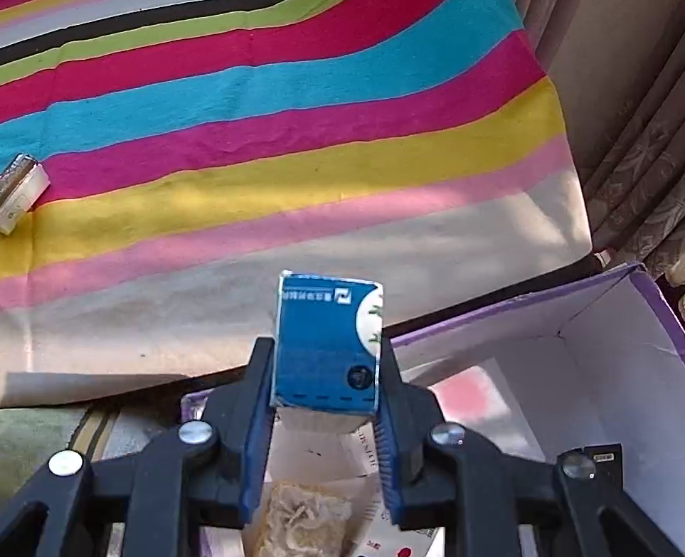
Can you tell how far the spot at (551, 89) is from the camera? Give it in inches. 11.0
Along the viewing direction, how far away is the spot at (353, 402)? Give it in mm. 93
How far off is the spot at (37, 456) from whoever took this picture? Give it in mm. 137
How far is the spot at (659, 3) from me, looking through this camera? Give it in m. 0.511
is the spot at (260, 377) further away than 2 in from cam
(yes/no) Yes
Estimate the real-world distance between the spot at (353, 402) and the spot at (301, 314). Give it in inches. 0.9
